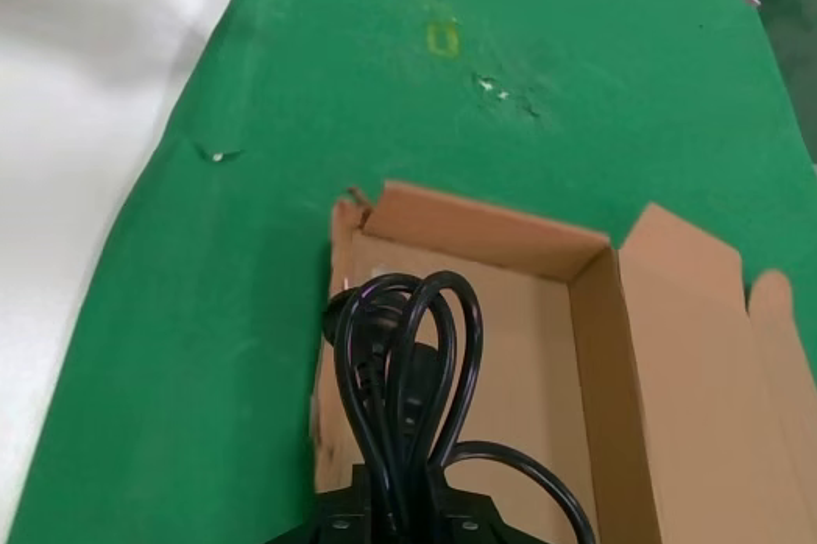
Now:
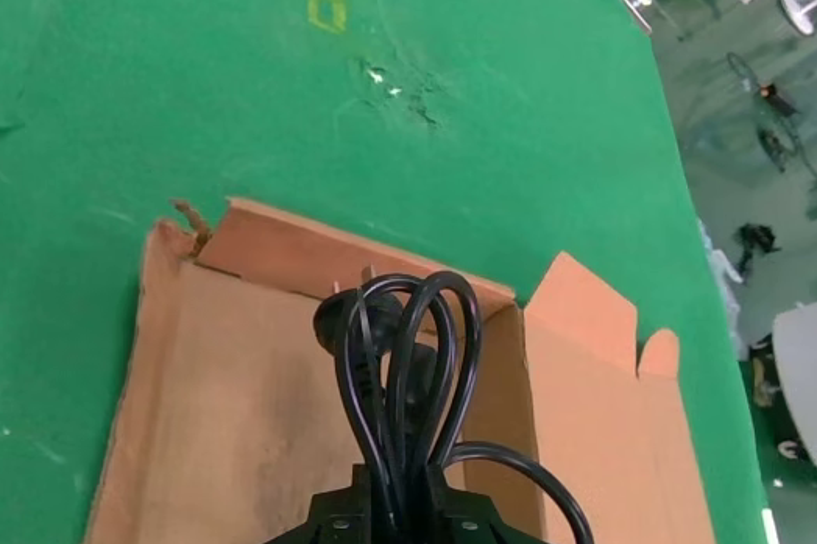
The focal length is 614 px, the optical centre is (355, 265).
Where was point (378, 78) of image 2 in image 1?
[488, 86]
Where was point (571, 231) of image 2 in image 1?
[673, 192]
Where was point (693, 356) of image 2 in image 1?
[811, 297]
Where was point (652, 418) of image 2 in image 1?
[764, 349]
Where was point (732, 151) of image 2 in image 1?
out of view
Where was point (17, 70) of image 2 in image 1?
[240, 115]
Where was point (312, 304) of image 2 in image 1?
[449, 259]
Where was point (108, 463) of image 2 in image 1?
[325, 347]
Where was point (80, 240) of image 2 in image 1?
[287, 222]
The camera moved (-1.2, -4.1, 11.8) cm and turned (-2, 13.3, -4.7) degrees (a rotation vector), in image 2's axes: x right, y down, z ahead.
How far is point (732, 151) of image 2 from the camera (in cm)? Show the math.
Same point in image 1: out of view, so can't triangulate
Estimated depth: about 290.2 cm
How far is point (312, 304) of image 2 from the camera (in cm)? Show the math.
Same point in image 1: (449, 259)
Lens distortion: small
With the camera's turn undone = (449, 259) rotated by (2, -13.3, 4.7) degrees = (307, 239)
Parallax in y = 239 - 304 = -65 px
Pixels from centre = 239 - 265 = -26 px
Depth = (focal length * move down - pixels from centre * move ahead) / parallax = (614 * (-4.1) - (-26) * 11.8) / (-65) = (-2517.4 - (-306.8)) / (-65) = -2210.6 / (-65) = 34.0 cm
